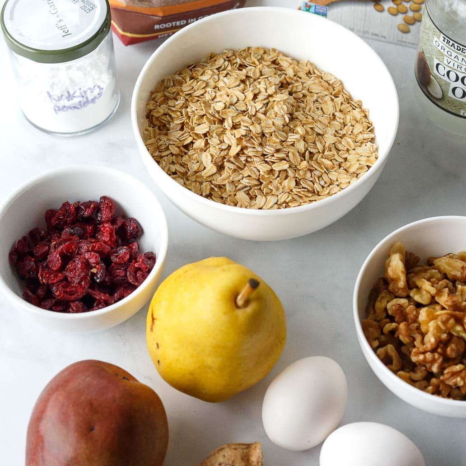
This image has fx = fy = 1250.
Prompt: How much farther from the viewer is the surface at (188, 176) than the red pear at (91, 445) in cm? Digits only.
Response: 12.0

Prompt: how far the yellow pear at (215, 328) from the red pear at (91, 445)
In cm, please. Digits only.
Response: 8.8

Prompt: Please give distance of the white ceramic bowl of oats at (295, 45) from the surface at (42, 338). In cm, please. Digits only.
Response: 25.2

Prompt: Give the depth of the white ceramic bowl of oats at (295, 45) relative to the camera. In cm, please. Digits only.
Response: 82.3

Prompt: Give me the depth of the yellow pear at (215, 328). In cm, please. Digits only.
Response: 66.0

